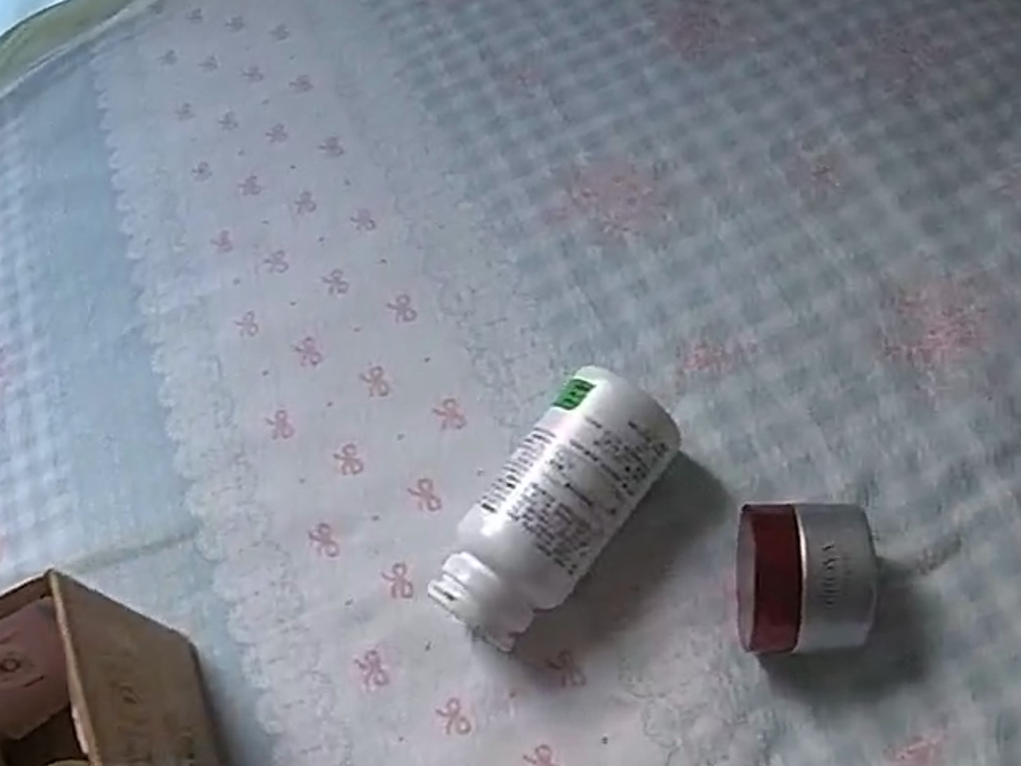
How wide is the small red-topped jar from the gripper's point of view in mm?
About 47 mm
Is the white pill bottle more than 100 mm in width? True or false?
False
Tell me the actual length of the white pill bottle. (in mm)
About 104 mm
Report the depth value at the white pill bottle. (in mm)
About 350 mm
